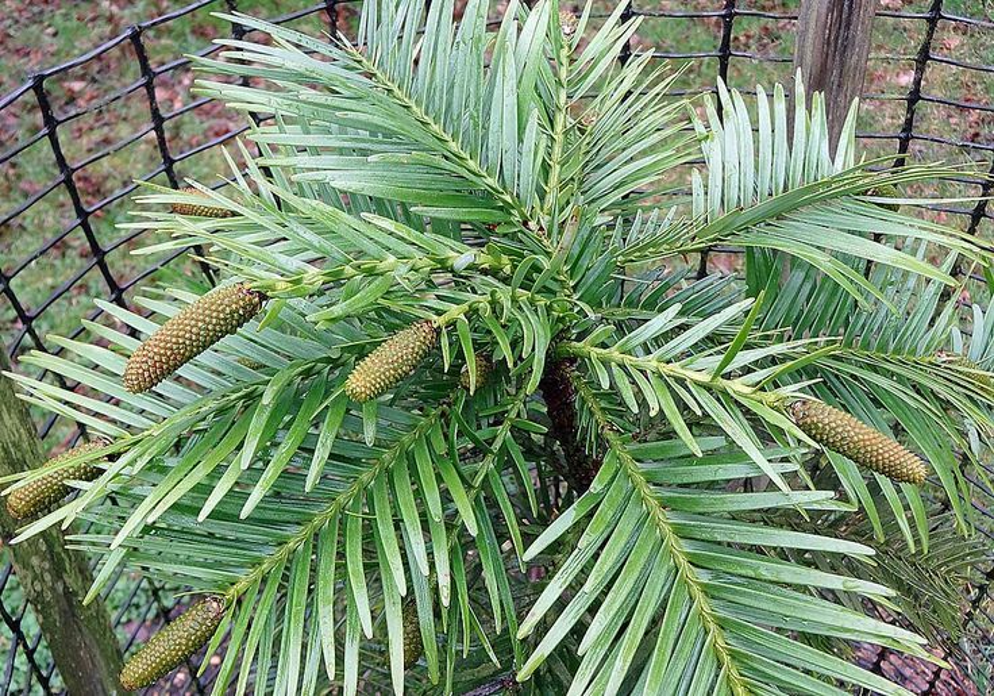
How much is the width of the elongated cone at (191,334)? 2.0 centimetres
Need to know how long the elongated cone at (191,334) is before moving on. 7.3 centimetres
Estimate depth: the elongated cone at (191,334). 64.4 centimetres
